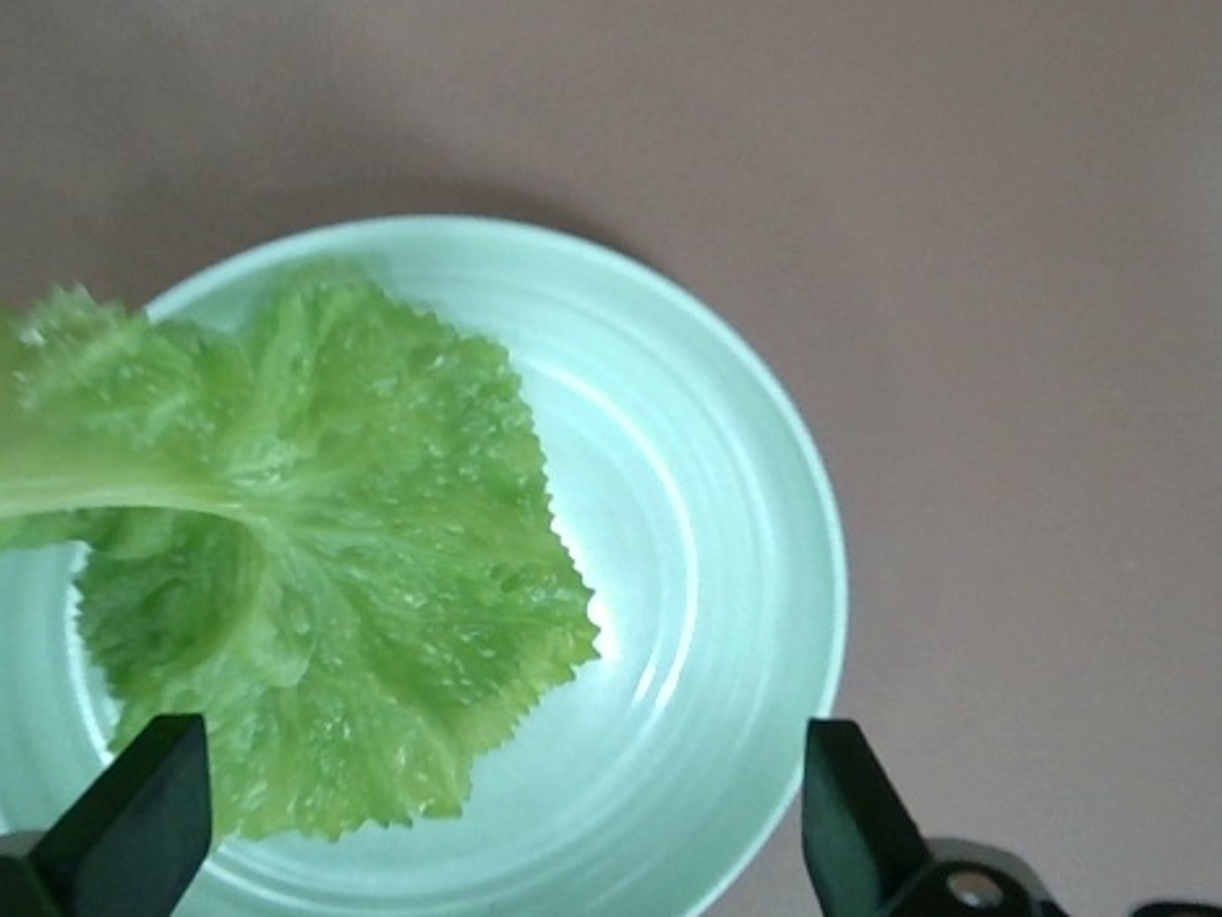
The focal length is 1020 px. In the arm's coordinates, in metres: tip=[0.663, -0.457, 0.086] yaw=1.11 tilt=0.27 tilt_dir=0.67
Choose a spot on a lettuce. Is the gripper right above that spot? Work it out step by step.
Lettuce: at (304, 497)
Where the gripper would land: (448, 604)
Gap right in the image ≈ -0.030 m
Gap up in the image ≈ 0.030 m
Image right, in the arm's axes = (cos(yaw), sin(yaw)) = (cos(1.11), sin(1.11)) = (0.445, 0.896)
Image up, in the arm's axes = (-sin(yaw), cos(yaw)) = (-0.896, 0.445)
Move = gap right × image right + gap up × image up = -0.030 × (0.445, 0.896) + 0.030 × (-0.896, 0.445) = (-0.040, -0.014) m
Goal = tip + move = (0.663, -0.457) + (-0.040, -0.014) = (0.623, -0.471) m
Distance to move = √((-0.040)² + (-0.014)²) = 0.042 m
Lined up (within 0.02 m)? 0.042 ≥ 0.02, so no
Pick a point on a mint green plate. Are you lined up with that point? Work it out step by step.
Mint green plate: at (627, 800)
Where the gripper would land: (448, 604)
Gap right in the image ≈ 0.045 m
Gap up in the image ≈ -0.065 m
Image right, in the arm's axes = (cos(yaw), sin(yaw)) = (cos(1.11), sin(1.11)) = (0.445, 0.896)
Image up, in the arm's axes = (-sin(yaw), cos(yaw)) = (-0.896, 0.445)
Move = gap right × image right + gap up × image up = 0.045 × (0.445, 0.896) + (-0.065) × (-0.896, 0.445) = (0.078, 0.011) m
Goal = tip + move = (0.663, -0.457) + (0.078, 0.011) = (0.741, -0.446) m
Distance to move = √(0.078² + 0.011²) = 0.079 m
Lined up (within 0.02 m)? 0.079 ≥ 0.02, so no
